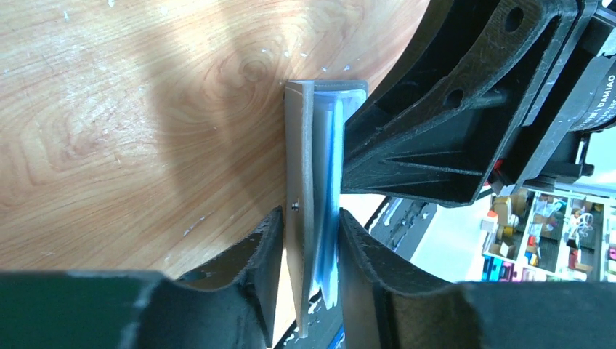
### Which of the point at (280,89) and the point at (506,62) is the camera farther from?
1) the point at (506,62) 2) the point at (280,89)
2) the point at (280,89)

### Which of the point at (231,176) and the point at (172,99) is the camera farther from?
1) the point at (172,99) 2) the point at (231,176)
2) the point at (231,176)

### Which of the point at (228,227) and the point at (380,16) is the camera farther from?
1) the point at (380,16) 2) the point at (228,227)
1) the point at (380,16)

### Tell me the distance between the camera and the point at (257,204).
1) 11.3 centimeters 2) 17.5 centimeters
2) 17.5 centimeters

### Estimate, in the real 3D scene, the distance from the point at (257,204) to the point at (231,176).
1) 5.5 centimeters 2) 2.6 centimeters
2) 2.6 centimeters

